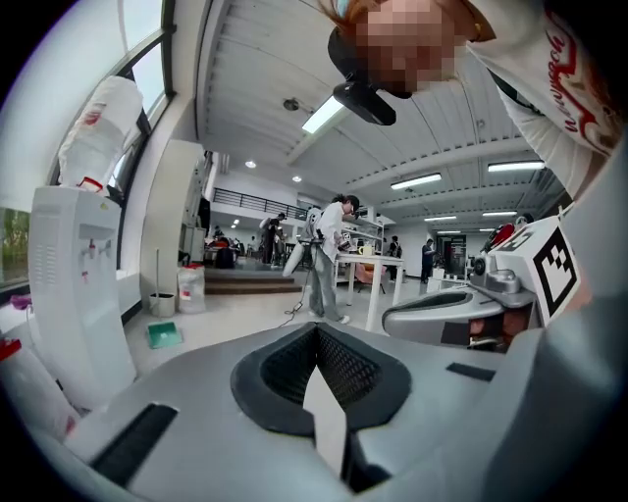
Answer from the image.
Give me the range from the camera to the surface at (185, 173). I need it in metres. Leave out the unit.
1.19
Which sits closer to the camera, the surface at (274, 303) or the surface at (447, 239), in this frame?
surface at (274, 303)
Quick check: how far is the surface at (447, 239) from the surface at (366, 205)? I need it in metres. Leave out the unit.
3.90
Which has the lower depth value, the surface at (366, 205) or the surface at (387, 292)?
surface at (387, 292)
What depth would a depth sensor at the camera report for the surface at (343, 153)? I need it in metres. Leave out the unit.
2.83
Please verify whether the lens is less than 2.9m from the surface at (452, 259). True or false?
False.
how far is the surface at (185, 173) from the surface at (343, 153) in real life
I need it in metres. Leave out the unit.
2.89
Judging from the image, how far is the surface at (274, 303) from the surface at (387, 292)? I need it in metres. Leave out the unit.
2.60
